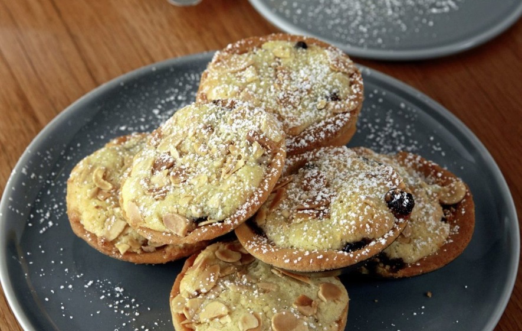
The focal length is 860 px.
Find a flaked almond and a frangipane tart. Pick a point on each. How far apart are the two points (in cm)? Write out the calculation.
Flaked almond: at (177, 224), depth ≈ 38.8 cm
Frangipane tart: at (327, 212), depth ≈ 39.9 cm
Offset across the image ≈ 6.9 cm
Depth offset = 39.9 − 38.8 = 1.1 cm
Distance = √(offset across the image² + depth offset²) = √(6.9² + 1.1²) = 7.0 cm
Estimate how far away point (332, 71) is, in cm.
46.4
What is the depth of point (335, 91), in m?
0.454
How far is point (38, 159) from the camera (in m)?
0.484
